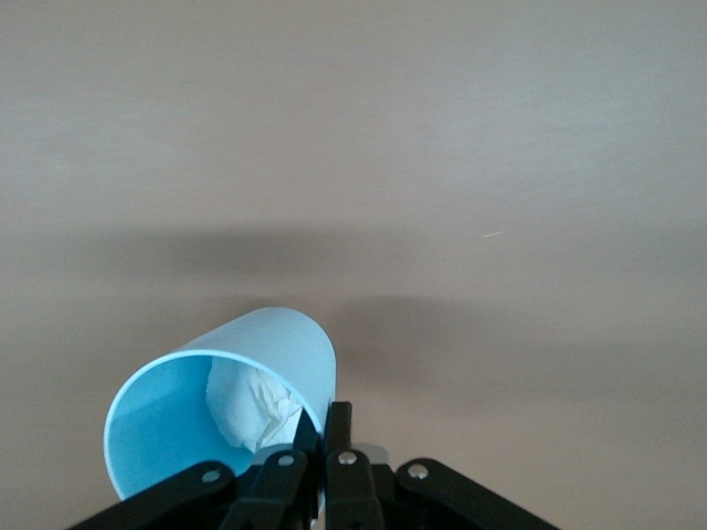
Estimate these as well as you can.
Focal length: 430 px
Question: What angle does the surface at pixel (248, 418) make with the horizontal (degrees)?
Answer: 20 deg

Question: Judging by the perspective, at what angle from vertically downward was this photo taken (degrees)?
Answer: 11 deg

